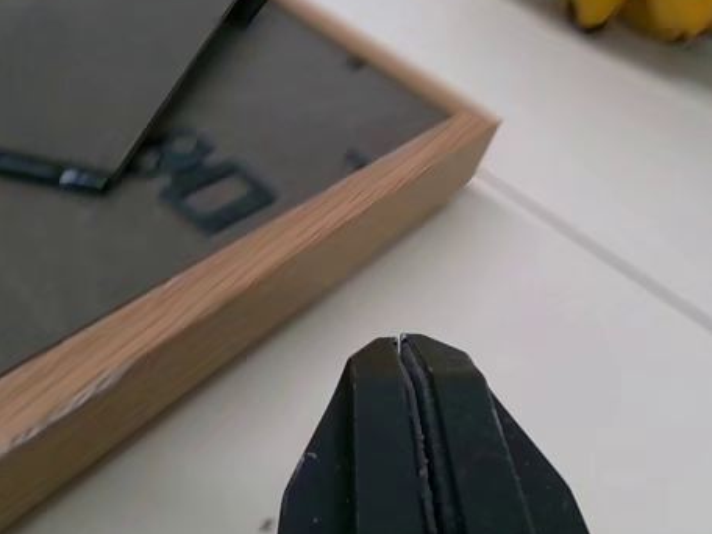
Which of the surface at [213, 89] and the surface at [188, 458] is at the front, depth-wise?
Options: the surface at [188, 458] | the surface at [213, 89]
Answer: the surface at [188, 458]
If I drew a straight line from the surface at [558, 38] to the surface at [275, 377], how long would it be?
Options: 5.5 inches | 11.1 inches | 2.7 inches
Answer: 11.1 inches
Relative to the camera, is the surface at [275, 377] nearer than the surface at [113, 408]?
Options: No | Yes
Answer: No
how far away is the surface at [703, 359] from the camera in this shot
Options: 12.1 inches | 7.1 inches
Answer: 7.1 inches
